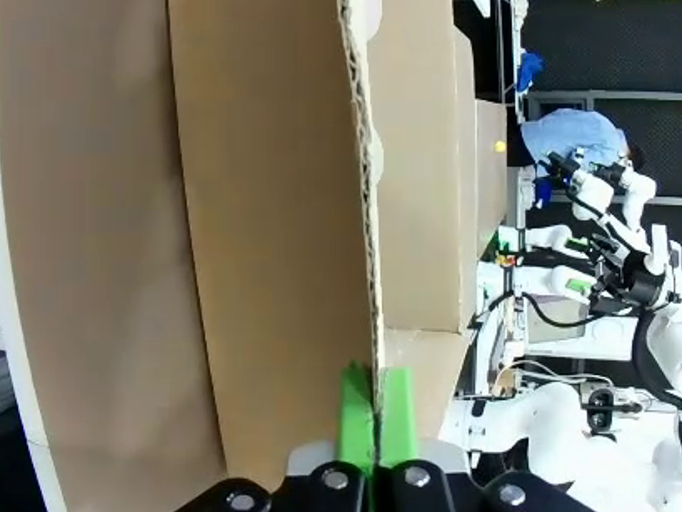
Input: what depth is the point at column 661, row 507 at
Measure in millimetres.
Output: The camera is 1040 millimetres from the point at column 661, row 507.
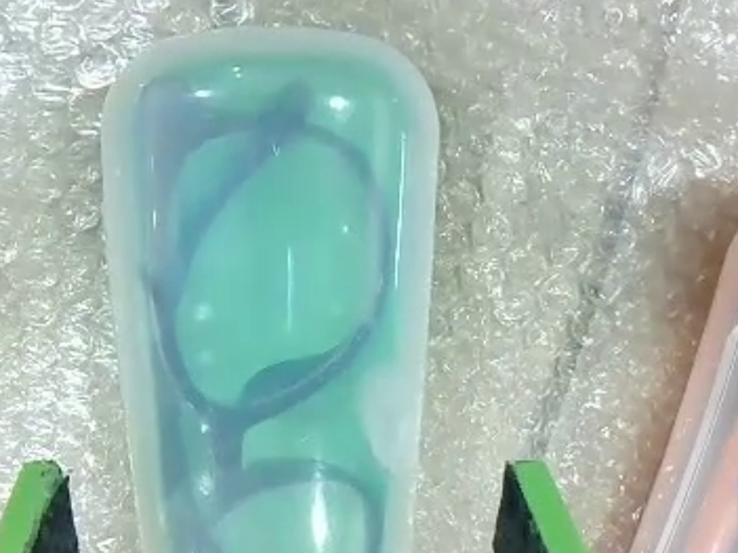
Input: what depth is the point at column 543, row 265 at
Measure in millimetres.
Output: The camera is 162 millimetres from the point at column 543, row 265.
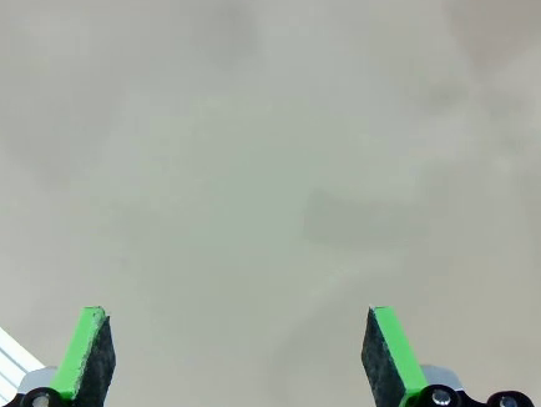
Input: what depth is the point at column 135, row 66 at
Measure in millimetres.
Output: The camera is 332 millimetres from the point at column 135, row 66.
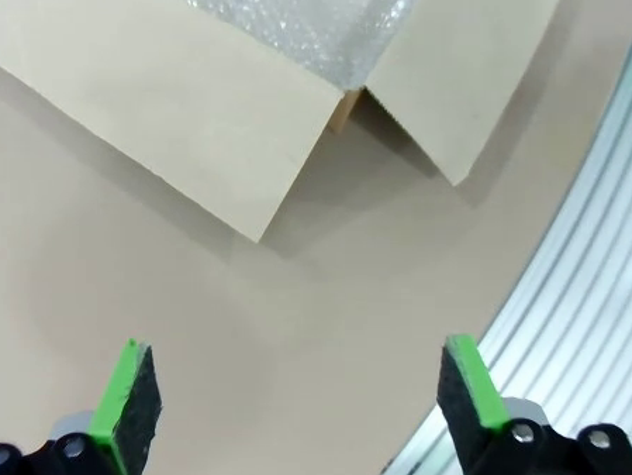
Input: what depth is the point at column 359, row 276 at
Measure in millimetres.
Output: The camera is 408 millimetres from the point at column 359, row 276.
